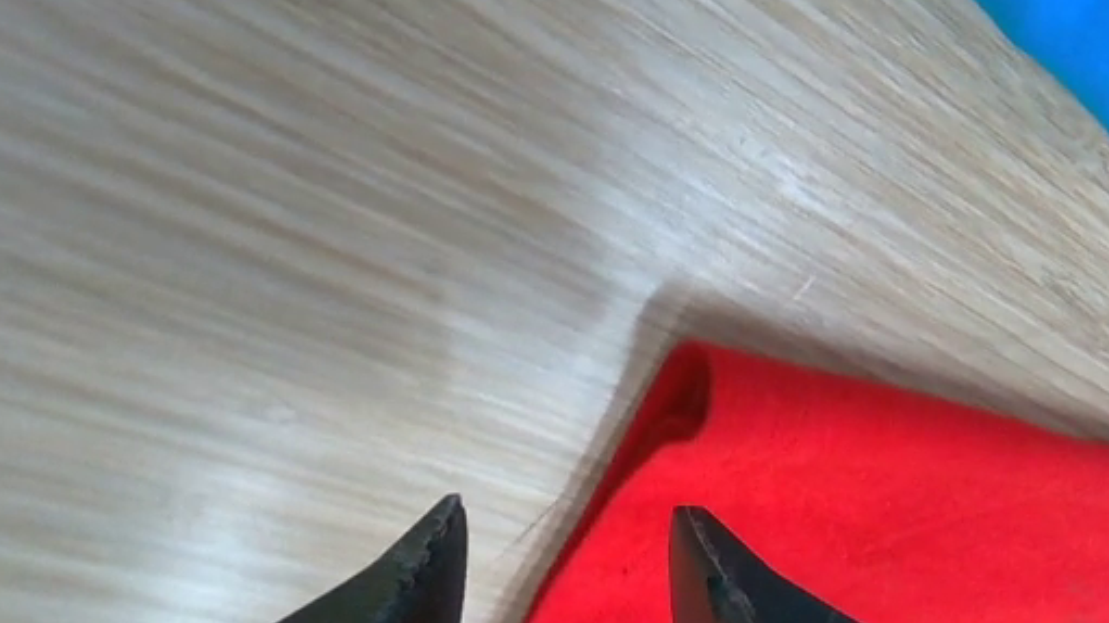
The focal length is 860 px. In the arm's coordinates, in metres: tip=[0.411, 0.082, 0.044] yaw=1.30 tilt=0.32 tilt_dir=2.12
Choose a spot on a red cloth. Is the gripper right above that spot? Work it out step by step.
Red cloth: at (973, 532)
Spot straight below the gripper: (539, 403)
Error right in the picture: about 0.117 m
Error up in the picture: about -0.060 m
Picture right, in the arm's axes = (cos(yaw), sin(yaw)) = (cos(1.30), sin(1.30)) = (0.267, 0.964)
Picture up, in the arm's axes = (-sin(yaw), cos(yaw)) = (-0.964, 0.267)
Move = error right * picture right + error up * picture up = 0.117 * (0.267, 0.964) + (-0.060) * (-0.964, 0.267) = (0.089, 0.097) m
Target = tip + move = (0.411, 0.082) + (0.089, 0.097) = (0.500, 0.179) m
Length of the move = sqrt(0.089^2 + 0.097^2) = 0.132 m
Lined up (within 0.02 m)? 0.132 >= 0.02, so no
